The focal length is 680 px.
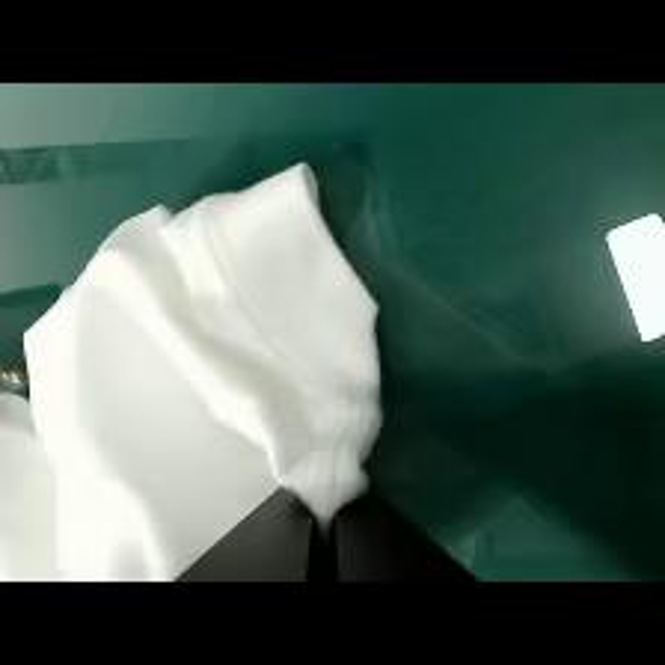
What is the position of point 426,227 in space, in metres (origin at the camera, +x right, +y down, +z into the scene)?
(0.031, -0.032, 0.152)

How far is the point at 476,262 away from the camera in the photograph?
0.476ft

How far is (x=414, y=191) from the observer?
152 millimetres

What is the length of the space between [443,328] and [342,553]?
6.1cm

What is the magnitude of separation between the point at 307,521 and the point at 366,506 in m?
0.012

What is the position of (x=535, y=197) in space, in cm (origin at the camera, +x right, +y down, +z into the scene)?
(4.8, -3.3, 13.2)

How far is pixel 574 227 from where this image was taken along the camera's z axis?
12.8 cm

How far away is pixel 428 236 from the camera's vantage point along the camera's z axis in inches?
5.99

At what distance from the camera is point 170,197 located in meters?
0.225

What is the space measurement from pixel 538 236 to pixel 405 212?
33 mm

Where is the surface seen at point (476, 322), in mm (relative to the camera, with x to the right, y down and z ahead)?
(41, -10, 149)

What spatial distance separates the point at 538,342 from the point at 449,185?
0.038 m

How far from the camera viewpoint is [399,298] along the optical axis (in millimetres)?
163

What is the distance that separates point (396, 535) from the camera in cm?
12.2

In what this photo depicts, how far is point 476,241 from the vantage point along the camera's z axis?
0.144 meters

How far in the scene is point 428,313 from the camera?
157mm
